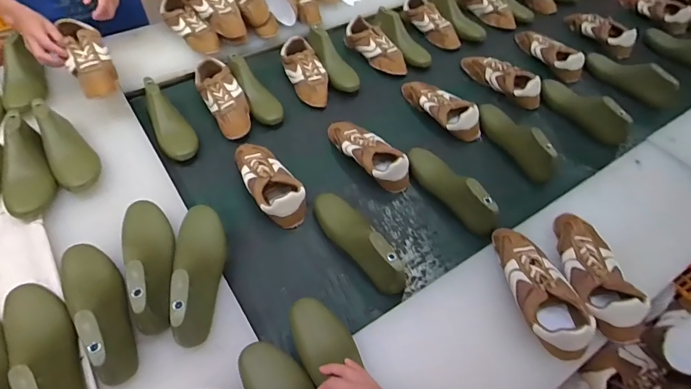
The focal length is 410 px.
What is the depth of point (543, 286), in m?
0.69
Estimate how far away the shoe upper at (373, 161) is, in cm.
96.9
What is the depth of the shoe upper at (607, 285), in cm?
74.4
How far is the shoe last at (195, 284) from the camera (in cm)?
69.9
